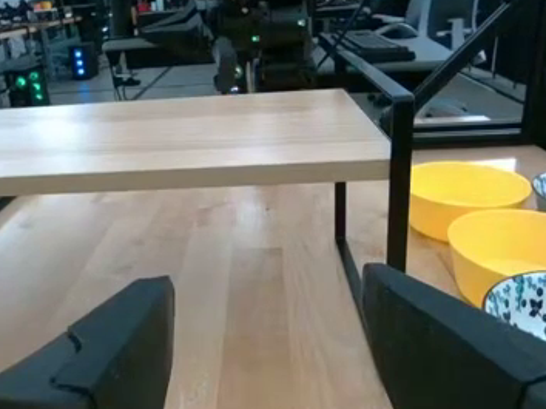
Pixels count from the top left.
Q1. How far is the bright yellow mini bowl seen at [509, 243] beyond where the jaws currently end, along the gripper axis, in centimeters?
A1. About 29 centimeters.

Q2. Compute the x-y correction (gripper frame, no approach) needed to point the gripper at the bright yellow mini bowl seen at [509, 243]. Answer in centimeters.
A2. Shift 24 centimeters right and 13 centimeters down.

